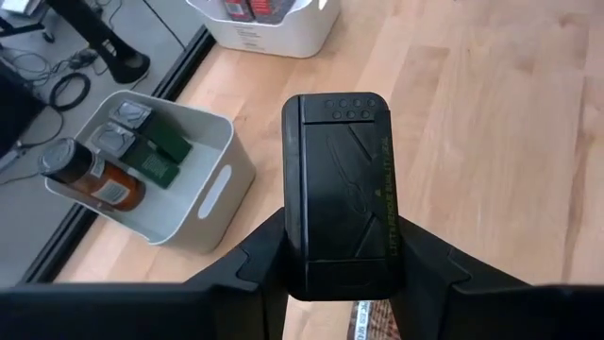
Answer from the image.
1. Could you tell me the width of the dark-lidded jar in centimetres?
~4.1 cm
